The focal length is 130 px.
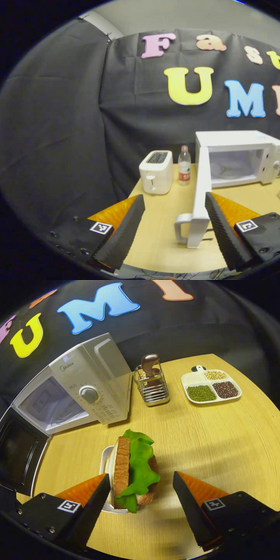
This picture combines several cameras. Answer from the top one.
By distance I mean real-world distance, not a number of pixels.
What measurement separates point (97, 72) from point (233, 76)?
1027 mm

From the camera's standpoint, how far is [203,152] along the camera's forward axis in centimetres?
38.4

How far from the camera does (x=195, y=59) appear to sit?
680mm

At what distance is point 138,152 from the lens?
914 mm

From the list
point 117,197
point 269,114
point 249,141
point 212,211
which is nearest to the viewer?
point 212,211

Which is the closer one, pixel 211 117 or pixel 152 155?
pixel 152 155

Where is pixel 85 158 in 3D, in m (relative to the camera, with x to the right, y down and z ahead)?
(-0.365, 0.131, 0.761)

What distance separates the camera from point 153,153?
2.169 ft

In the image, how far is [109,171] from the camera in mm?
940

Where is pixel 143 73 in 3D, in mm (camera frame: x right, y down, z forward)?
(-8, -540, 793)

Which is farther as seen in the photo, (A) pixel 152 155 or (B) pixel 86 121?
(B) pixel 86 121

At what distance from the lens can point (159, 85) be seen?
774mm

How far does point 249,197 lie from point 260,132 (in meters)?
0.625

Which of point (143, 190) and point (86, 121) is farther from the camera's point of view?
point (86, 121)

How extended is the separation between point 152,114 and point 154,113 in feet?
0.061

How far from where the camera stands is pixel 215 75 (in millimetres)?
650

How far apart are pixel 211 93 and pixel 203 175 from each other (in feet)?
2.316

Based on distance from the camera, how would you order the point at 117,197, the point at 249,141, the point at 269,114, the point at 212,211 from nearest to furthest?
the point at 212,211 → the point at 249,141 → the point at 269,114 → the point at 117,197

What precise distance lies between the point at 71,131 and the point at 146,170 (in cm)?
52.1

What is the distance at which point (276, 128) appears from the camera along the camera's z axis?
52.7cm

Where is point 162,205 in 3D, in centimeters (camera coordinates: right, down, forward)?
(7.8, 31.7, 46.1)

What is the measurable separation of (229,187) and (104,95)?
41.44 inches

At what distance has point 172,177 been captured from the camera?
24.37 inches
